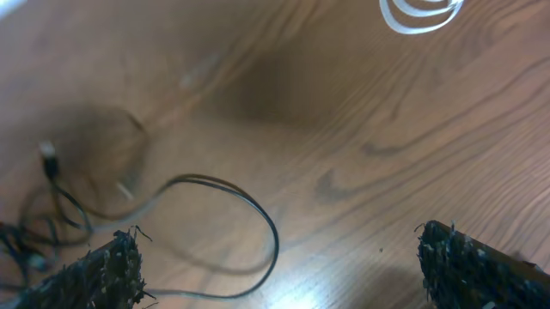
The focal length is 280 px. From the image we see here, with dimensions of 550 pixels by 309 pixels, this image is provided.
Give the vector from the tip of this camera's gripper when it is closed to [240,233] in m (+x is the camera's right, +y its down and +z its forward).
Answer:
(-0.040, 0.065, 0.251)

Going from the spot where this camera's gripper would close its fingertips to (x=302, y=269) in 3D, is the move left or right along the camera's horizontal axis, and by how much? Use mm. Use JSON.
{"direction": "right", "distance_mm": 35}

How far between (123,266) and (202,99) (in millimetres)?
325

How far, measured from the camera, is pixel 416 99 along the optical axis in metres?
0.352

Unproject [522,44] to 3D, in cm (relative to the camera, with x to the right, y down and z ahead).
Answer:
(31.7, -13.9, 35.1)

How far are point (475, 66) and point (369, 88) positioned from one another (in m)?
0.136

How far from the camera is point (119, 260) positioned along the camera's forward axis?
0.082 m

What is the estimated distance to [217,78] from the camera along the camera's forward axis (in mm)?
391

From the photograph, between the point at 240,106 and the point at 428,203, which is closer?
the point at 428,203

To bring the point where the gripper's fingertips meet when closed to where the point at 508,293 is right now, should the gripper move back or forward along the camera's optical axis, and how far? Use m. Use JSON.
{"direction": "back", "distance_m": 0.034}

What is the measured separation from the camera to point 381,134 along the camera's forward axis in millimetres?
349

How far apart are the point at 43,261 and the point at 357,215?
415 mm

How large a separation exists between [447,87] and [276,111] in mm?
219

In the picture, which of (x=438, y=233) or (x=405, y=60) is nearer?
(x=438, y=233)

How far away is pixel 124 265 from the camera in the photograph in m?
0.085

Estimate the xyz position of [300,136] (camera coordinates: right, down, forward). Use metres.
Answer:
(0.036, -0.021, 0.361)

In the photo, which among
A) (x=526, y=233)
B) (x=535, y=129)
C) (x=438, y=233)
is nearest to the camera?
(x=438, y=233)

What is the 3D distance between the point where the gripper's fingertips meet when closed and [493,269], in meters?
0.061

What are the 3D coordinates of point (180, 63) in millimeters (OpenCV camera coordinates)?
(-133, -130, 402)

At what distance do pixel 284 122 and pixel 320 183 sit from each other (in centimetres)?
9.1

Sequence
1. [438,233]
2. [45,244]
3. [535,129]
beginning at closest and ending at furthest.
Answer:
[438,233] < [535,129] < [45,244]

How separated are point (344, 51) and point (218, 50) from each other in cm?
17.6

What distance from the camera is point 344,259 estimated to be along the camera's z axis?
0.326 meters

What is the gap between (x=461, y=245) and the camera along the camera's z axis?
3.00 inches

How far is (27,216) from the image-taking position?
38.3 centimetres

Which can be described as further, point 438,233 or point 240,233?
point 240,233

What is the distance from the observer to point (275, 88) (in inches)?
14.87
